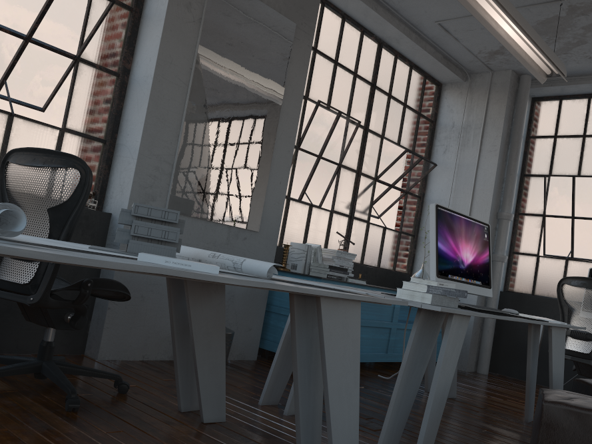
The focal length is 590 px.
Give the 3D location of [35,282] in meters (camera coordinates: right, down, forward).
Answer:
(-1.11, 0.26, 2.54)

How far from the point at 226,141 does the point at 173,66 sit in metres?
0.63

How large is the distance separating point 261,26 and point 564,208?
12.9 feet

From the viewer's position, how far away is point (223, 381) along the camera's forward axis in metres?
2.70

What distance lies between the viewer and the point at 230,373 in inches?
154

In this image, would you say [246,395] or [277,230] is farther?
[277,230]

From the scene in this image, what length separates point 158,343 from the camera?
3.91 m

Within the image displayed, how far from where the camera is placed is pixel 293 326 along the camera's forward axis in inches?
84.0

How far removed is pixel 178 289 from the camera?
8.80 ft

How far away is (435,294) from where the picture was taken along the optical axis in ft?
9.04

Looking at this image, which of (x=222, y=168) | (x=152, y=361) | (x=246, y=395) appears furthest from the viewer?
(x=222, y=168)

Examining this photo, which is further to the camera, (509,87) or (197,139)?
(509,87)

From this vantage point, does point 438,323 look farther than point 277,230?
No

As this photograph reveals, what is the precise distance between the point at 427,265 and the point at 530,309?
118cm

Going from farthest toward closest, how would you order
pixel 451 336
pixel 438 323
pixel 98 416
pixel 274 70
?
pixel 274 70
pixel 438 323
pixel 451 336
pixel 98 416

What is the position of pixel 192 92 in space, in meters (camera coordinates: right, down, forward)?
(-0.69, -0.86, 3.94)

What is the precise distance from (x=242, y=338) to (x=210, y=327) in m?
1.87

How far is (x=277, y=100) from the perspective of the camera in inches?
178

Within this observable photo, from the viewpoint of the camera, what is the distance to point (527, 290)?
6.46m

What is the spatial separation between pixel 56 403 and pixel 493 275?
4828 mm

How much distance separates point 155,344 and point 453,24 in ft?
13.0

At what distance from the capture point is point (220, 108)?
13.5 ft

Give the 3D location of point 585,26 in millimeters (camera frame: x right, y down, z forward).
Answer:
(2528, -1707, 5117)
